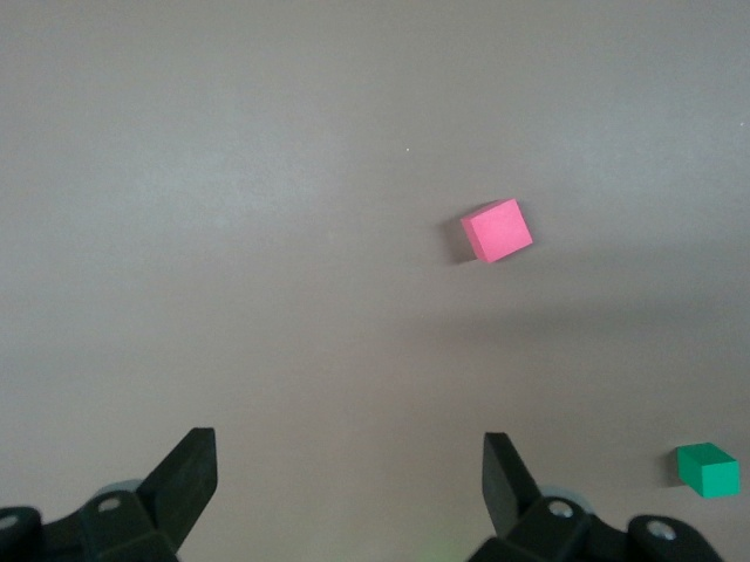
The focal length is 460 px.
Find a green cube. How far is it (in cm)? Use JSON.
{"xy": [707, 468], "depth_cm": 60.6}
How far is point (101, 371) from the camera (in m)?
0.630
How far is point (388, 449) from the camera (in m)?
0.650
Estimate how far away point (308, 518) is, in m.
0.667
